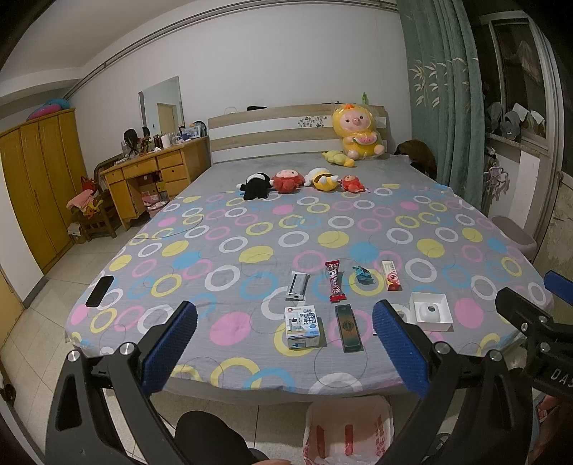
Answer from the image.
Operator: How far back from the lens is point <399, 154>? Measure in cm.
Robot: 170 centimeters.
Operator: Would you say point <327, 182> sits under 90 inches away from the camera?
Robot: Yep.
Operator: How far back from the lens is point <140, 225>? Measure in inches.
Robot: 85 inches.
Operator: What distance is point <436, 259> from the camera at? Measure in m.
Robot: 0.59 meters.
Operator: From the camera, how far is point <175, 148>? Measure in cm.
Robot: 160 centimeters.
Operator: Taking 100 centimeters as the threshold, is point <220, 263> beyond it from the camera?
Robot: Nope.
